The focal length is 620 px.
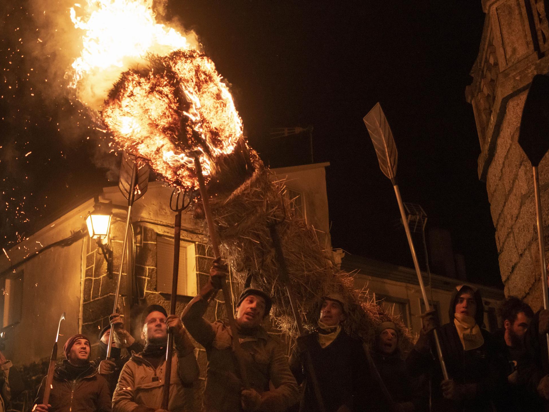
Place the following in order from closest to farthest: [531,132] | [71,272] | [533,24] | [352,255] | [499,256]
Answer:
[531,132], [533,24], [499,256], [71,272], [352,255]

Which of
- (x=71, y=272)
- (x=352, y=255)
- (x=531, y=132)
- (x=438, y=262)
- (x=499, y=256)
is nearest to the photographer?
(x=531, y=132)

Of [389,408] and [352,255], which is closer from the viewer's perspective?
[389,408]

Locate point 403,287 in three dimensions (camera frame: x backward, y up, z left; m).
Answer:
(-18.37, -2.41, -3.82)

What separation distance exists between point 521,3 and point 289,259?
3.79 meters

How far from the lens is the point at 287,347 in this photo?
12.4m

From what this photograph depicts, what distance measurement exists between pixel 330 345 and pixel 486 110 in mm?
3660

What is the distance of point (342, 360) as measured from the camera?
522 centimetres

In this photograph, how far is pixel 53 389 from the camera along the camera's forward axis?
228 inches

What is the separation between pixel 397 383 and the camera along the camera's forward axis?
5.76 metres

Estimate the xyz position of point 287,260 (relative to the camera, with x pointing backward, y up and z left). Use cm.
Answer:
(-756, -66, -16)

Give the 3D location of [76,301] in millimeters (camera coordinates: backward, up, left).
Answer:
(-11769, -1801, 3750)

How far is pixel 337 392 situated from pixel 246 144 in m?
2.75

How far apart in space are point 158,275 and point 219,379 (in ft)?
24.3

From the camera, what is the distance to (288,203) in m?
7.50

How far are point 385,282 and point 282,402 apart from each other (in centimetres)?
1338

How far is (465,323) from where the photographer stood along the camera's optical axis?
198 inches

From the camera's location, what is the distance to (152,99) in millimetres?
5517

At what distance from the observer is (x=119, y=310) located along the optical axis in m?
11.1

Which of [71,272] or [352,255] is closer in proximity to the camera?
[71,272]

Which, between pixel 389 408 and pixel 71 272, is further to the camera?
pixel 71 272

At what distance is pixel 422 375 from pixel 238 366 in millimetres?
1615

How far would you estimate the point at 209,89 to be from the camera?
5.85 metres
